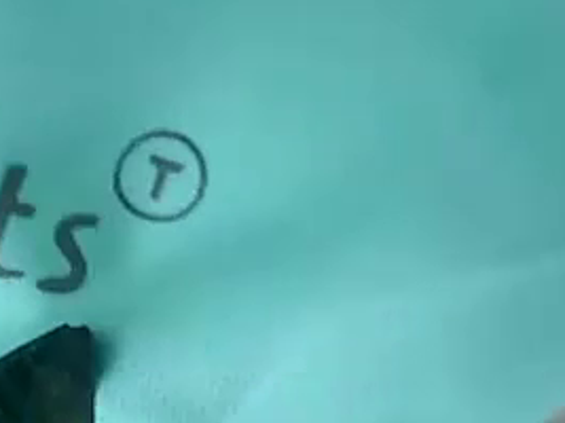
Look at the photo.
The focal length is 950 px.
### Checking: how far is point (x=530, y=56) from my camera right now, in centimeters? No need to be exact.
13 centimeters from the camera.

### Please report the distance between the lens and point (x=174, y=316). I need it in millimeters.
Depth: 136 millimeters.

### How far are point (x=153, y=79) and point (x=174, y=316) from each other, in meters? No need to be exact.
It's about 0.04 meters.

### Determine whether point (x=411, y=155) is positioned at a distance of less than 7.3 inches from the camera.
Yes

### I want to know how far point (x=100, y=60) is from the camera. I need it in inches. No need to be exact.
I'd estimate 5 inches.

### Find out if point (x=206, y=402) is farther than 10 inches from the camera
No

